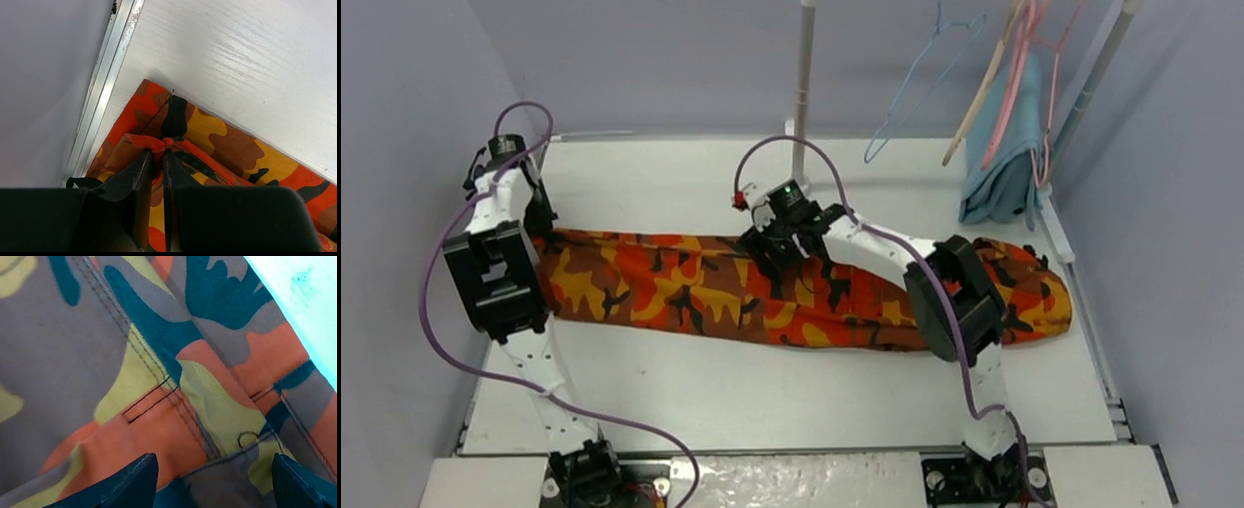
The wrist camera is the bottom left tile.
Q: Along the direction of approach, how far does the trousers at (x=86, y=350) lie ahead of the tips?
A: About 0.048 m.
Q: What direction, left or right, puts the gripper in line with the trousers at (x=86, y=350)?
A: Left.
